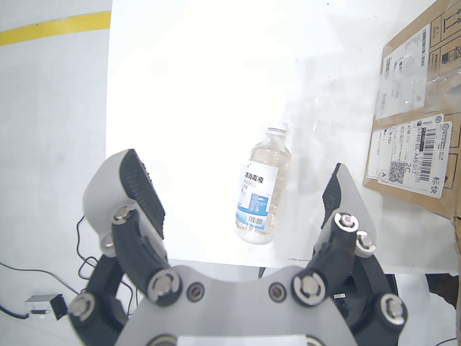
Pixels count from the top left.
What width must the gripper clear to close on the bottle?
5.9 centimetres.
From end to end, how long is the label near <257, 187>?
9.0 centimetres.
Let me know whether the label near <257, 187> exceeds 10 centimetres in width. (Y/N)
N.
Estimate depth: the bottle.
27.2 centimetres.
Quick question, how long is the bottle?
17.9 centimetres.
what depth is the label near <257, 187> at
26.8 centimetres.
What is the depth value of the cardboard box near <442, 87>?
17.6 centimetres.
